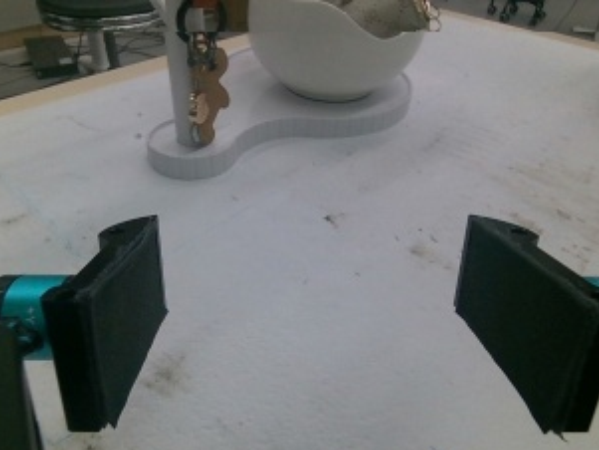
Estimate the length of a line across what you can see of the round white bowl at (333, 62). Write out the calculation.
Real size ≈ 11.0 cm
Edge pixels: (249, 29), (396, 74)
Apparent size = √((396 - 249)² + (74 - 29)²) = 154 px
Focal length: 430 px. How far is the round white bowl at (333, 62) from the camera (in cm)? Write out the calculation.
Distance from the camera = focal length · real size / apparent size = 430 · 11.0 / 154 = 30.7 cm
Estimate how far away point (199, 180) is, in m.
0.272
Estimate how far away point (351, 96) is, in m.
0.325
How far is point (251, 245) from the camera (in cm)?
22.9
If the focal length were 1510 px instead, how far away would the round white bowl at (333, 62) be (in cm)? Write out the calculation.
Distance from the camera = focal length · real size / apparent size = 1510 · 11.0 / 154 = 107.9 cm
